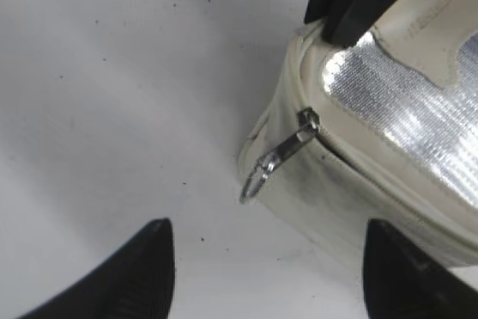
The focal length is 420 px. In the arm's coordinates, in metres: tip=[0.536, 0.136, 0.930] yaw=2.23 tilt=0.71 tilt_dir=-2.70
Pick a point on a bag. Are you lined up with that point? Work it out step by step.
Bag: pixel (402, 127)
Where the gripper would land if it went straight down: (217, 268)
Offset right in the image ≈ 0.067 m
Offset up in the image ≈ 0.058 m
Image right, in the arm's axes = (cos(yaw), sin(yaw)) = (cos(2.23), sin(2.23)) = (-0.612, 0.790)
Image up, in the arm's axes = (-sin(yaw), cos(yaw)) = (-0.790, -0.612)
Move = offset right * image right + offset up * image up = 0.067 * (-0.612, 0.790) + 0.058 * (-0.790, -0.612) = (-0.087, 0.017) m
Goal = tip + move = (0.536, 0.136) + (-0.087, 0.017) = (0.449, 0.153) m
Length of the move = sqrt((-0.087)^2 + 0.017^2) = 0.089 m
Lined up (within 0.02 m)? 0.089 >= 0.02, so no
